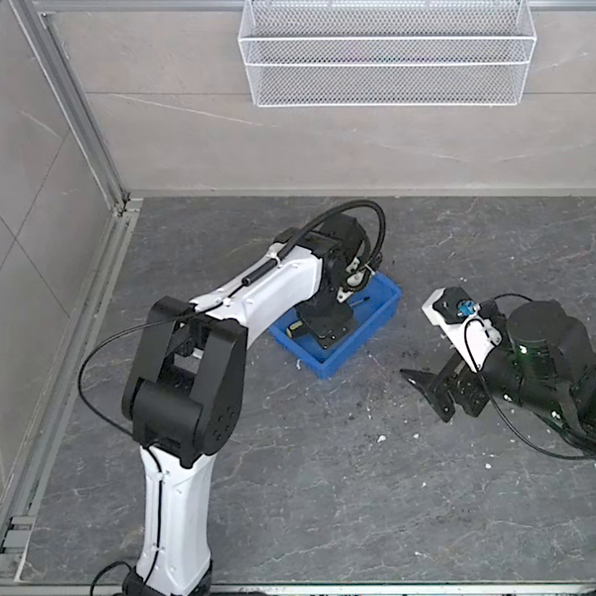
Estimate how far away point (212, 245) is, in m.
1.150
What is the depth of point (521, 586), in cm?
78.6
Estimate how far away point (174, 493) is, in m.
0.578
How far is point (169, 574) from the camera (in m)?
0.623
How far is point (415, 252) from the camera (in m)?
1.143
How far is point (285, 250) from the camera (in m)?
0.704
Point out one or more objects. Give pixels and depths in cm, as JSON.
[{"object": "white wire mesh basket", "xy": [330, 42], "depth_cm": 92.9}]
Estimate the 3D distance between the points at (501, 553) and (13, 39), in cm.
105.1
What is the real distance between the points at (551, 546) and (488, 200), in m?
0.648
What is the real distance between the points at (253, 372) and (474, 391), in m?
0.440
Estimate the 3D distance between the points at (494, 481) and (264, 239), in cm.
60.0
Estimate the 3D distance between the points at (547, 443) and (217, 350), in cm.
58.0
